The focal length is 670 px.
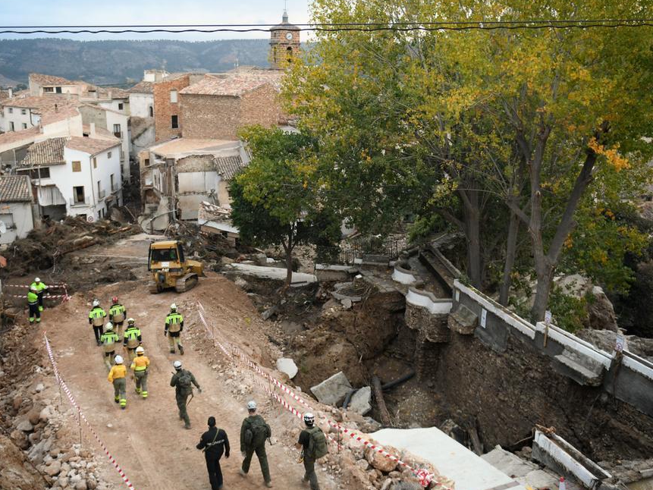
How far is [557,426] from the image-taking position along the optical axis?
16555mm

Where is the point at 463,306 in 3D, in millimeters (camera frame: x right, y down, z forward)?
(4383, 1975, 21577)

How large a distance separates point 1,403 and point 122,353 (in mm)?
3376

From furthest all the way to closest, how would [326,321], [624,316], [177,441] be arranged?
1. [624,316]
2. [326,321]
3. [177,441]

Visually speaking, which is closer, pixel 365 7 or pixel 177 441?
pixel 177 441

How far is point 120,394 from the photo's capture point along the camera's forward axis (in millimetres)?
15101

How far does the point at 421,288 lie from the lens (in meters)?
24.7

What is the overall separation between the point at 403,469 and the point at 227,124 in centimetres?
3953

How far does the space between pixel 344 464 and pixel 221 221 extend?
2548 centimetres

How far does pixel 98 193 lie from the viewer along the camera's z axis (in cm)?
4525

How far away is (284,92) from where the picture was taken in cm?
2489

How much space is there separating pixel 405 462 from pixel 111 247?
85.6ft

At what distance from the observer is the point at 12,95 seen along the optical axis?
78.6m

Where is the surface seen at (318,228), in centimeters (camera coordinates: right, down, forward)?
(-35, -68, 2809)

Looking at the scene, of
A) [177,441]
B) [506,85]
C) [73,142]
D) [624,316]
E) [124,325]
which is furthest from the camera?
[73,142]

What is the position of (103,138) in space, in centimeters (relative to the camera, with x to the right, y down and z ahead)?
(-1709, -817, 5149)

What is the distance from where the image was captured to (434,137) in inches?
857

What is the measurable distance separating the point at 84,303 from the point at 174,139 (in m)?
33.6

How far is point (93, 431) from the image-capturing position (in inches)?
548

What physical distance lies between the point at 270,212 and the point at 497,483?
50.5 ft

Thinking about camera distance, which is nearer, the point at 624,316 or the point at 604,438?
the point at 604,438

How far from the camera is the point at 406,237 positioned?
3248 cm

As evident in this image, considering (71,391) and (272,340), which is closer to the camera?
(71,391)
